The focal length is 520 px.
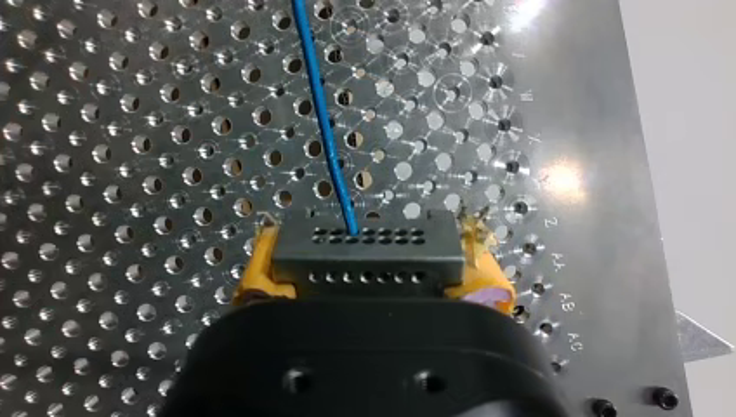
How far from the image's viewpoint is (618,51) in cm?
23.9

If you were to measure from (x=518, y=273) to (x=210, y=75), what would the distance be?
0.175 metres

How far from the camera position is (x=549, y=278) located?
0.828 ft

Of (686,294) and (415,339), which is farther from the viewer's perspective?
(686,294)

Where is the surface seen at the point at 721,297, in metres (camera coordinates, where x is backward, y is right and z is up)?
(-0.258, 0.176, -0.041)

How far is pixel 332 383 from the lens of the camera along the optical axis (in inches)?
2.86

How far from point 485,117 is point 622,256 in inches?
3.69

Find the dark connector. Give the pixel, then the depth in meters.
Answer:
(365, 249), 0.114 meters

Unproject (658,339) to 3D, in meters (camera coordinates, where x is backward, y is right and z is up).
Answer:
(-0.254, 0.142, -0.061)

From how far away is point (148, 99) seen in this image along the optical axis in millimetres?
248

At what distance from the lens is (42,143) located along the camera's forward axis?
0.253 m

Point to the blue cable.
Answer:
(327,131)

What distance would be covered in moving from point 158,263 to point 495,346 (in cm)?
21.7

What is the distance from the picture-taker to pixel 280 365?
2.96 inches

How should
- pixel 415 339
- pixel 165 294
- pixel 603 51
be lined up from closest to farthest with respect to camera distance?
pixel 415 339 → pixel 603 51 → pixel 165 294

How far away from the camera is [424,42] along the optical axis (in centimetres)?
24.1

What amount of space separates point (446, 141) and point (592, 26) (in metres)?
0.083

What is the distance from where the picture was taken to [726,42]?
24.0cm
